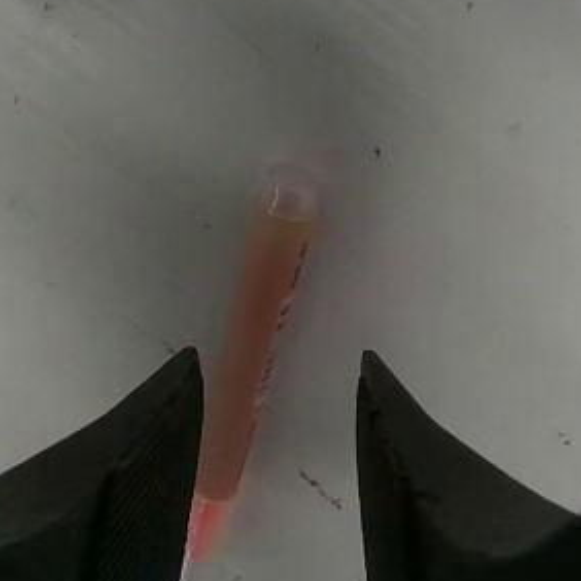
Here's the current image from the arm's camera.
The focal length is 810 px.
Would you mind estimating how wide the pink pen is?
It's about 1.0 cm across.
